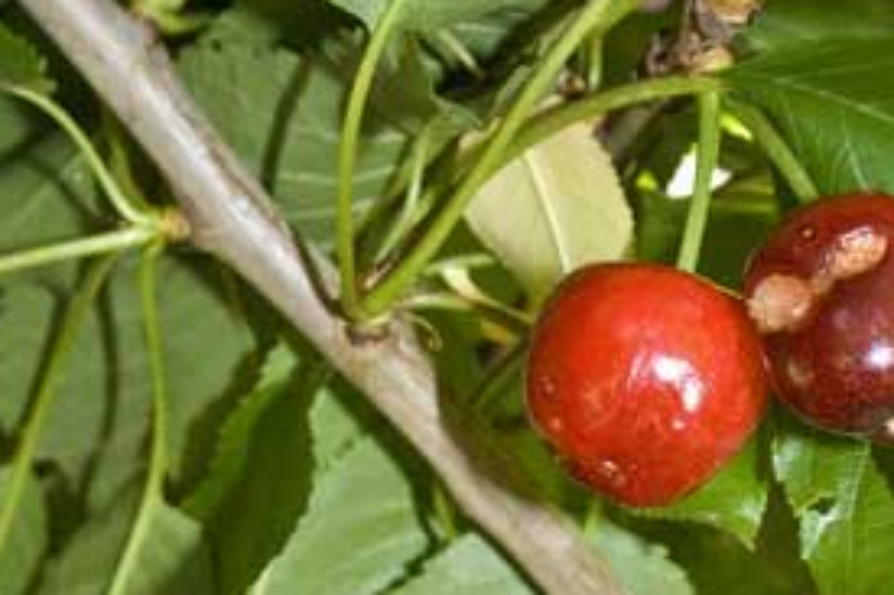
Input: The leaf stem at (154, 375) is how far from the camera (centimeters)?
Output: 39.4 centimeters
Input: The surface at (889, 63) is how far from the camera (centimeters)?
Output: 34.0 centimeters
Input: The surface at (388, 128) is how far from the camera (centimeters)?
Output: 38.1 centimeters
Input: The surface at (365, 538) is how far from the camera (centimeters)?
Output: 39.1 centimeters
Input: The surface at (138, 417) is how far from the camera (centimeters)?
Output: 41.9 centimeters
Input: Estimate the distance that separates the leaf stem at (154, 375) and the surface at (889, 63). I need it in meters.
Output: 0.089 meters
